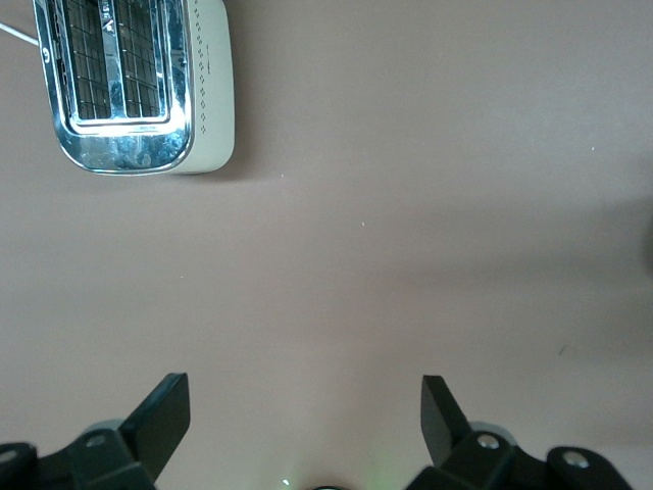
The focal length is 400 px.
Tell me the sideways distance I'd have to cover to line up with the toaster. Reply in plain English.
In the left-right direction, the toaster is displaced from the claw by 0.203 m left.
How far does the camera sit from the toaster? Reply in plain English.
Measured from the camera, the toaster is 0.439 m away.
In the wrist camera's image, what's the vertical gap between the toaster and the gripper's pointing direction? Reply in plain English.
In the gripper frame, the vertical correction needed to align with the toaster is 0.233 m up.
